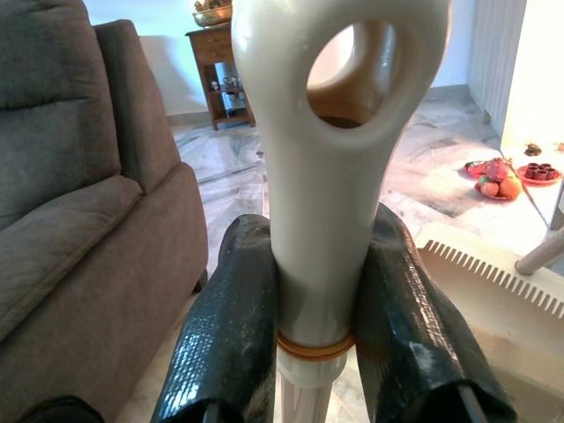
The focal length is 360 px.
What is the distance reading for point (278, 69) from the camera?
0.076 metres

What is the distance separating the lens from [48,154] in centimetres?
78.0

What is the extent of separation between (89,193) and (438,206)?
125.4 centimetres

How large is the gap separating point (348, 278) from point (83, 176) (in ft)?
2.832

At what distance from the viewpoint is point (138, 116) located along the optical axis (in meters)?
0.869

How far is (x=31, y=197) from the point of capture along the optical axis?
2.619 feet

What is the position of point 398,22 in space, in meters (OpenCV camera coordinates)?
(0.024, -0.040, 0.076)

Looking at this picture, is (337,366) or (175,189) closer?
(337,366)

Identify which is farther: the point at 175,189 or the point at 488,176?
the point at 488,176

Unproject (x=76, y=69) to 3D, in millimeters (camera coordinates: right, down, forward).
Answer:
(-449, -303, 770)

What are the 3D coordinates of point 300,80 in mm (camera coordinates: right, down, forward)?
(3, -27, 75)

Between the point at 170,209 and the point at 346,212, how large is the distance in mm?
936

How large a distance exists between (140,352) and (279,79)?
0.923 meters

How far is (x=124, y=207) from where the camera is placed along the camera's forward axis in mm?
807

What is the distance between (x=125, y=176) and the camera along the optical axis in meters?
0.858

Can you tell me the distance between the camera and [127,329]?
79.3cm

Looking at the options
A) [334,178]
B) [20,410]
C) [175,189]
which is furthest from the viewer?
[175,189]

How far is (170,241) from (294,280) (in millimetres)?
925

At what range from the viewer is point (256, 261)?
74 millimetres

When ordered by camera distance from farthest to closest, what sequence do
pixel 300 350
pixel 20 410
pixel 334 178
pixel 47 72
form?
pixel 47 72
pixel 20 410
pixel 300 350
pixel 334 178

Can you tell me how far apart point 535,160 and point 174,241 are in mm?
1546

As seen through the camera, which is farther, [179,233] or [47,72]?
[179,233]

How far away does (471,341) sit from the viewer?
0.068 m
